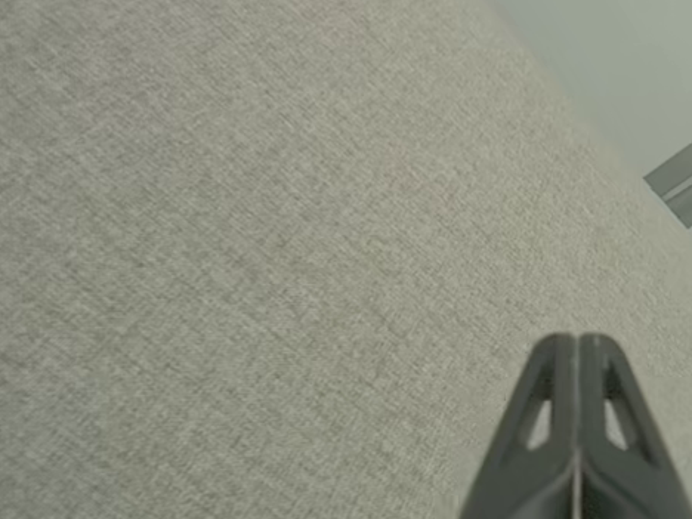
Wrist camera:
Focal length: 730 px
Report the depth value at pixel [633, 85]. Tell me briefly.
682 mm from the camera.

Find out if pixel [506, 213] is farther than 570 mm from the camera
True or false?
False.

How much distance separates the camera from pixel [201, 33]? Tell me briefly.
It's roughly 247 mm from the lens.

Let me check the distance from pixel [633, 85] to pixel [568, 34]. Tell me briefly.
~81 mm

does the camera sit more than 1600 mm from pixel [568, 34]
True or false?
False.

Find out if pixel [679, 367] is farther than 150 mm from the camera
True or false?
True.

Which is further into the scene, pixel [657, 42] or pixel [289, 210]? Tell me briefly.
Pixel [657, 42] lies farther out.

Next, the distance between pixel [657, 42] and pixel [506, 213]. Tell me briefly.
I'd say 471 mm.

